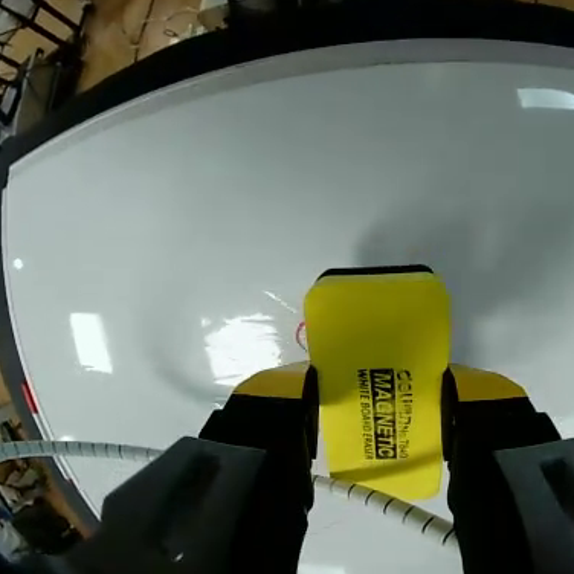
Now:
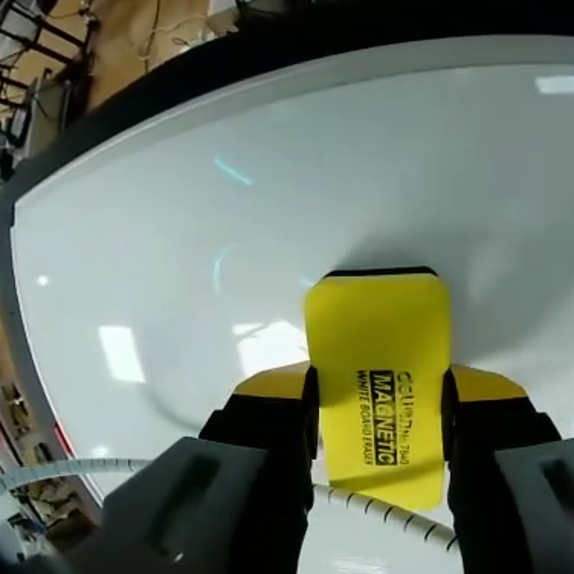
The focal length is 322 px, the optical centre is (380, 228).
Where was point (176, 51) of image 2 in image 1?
[166, 42]
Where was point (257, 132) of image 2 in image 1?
[225, 110]
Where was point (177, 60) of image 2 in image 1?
[168, 49]
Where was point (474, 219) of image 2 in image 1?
[389, 184]
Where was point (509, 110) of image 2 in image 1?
[428, 99]
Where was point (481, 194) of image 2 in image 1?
[397, 165]
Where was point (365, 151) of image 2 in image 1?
[306, 128]
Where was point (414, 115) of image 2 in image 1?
[348, 101]
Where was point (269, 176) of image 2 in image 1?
[231, 145]
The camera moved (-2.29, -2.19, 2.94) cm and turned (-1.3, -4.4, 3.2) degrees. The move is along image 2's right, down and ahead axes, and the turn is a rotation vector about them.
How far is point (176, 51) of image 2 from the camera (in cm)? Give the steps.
Same point in image 1: (166, 42)
Lens distortion: too large to triangulate
Estimated depth ≈ 95.5 cm
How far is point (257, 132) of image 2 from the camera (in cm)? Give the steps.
Same point in image 1: (225, 110)
Lens distortion: too large to triangulate
Estimated depth ≈ 13.5 cm
